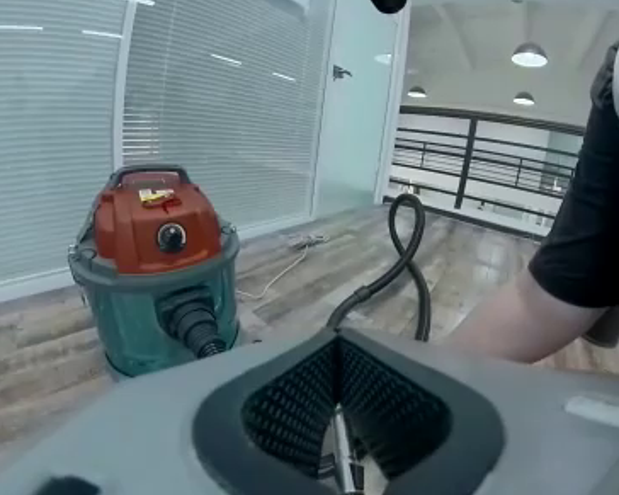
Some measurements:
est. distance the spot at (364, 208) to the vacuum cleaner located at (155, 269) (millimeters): 1973
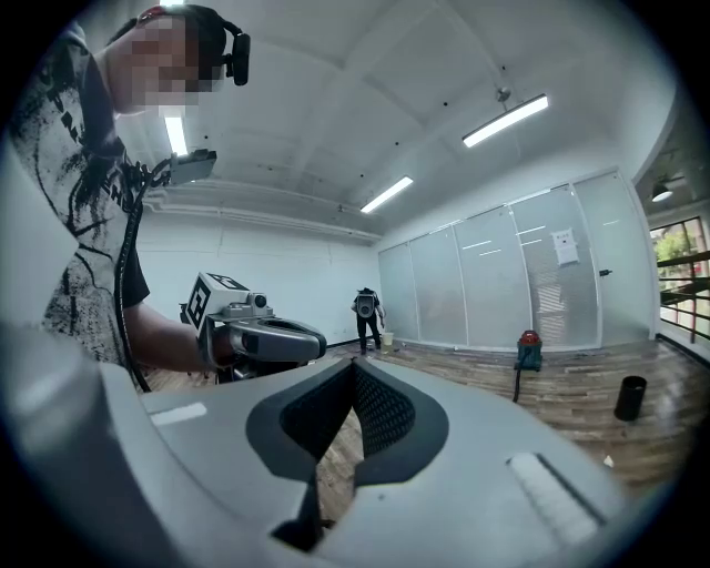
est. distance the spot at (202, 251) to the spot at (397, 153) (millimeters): 4251
